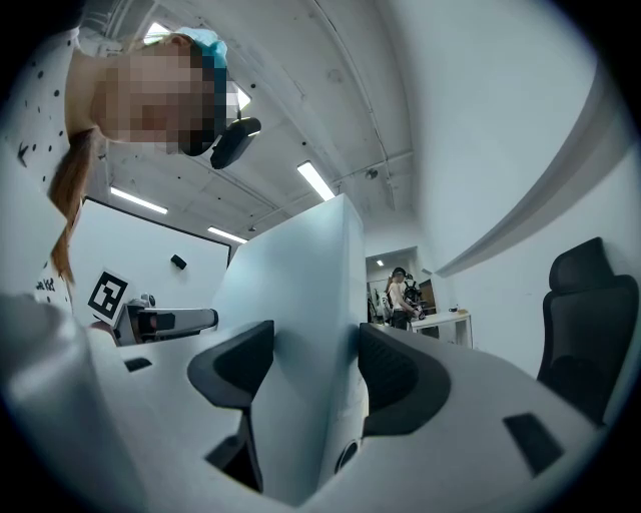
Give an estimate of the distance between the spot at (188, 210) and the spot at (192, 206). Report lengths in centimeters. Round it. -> Roughly 29 cm.
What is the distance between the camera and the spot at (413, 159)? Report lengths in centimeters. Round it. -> Roughly 191 cm.
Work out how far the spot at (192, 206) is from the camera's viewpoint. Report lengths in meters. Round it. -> Roughly 3.31 m.
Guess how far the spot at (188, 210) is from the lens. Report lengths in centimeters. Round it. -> Roughly 343 cm.
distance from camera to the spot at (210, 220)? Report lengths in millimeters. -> Roughly 4043 mm.
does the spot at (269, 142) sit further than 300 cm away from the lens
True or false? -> False.
